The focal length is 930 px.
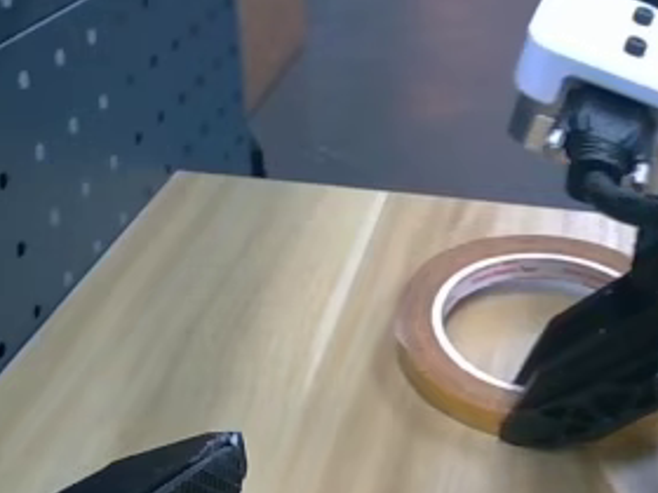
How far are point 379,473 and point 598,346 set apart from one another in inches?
2.90

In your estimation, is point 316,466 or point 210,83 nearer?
point 316,466

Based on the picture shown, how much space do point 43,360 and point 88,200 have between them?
0.295 feet

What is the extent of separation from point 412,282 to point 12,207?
14.0cm

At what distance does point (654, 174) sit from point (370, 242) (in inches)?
7.40

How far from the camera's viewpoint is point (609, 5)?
212 millimetres

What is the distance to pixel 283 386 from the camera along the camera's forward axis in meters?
0.305

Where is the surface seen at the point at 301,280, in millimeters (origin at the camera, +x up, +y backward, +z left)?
(-14, -365, 10)

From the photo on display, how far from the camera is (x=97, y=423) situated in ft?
0.966

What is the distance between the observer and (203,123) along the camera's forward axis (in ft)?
1.717

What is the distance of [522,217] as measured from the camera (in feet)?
1.320

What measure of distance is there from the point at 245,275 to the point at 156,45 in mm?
148

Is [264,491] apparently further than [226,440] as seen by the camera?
Yes

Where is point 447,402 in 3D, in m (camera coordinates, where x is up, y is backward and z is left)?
(-0.049, -0.285, -0.037)

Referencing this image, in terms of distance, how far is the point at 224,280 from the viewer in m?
0.367

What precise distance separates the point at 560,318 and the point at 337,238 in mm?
135

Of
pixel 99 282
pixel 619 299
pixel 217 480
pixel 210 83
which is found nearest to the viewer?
pixel 217 480

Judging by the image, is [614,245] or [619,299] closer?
[619,299]

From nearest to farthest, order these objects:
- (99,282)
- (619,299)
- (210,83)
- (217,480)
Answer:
(217,480) → (619,299) → (99,282) → (210,83)

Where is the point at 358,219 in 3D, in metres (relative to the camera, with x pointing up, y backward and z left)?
(0.011, -0.408, -0.013)

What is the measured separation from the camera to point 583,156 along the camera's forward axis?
19.8 centimetres

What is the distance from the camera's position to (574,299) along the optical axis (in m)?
0.343

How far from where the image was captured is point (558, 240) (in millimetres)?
359
